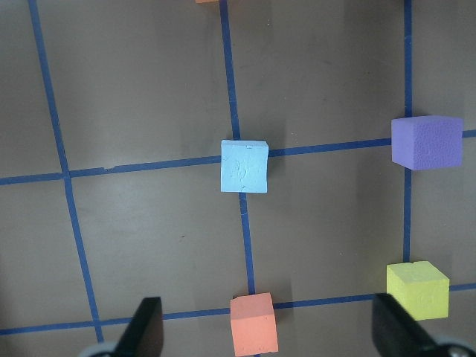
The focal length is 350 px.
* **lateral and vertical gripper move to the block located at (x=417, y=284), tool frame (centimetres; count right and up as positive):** (23, -12)
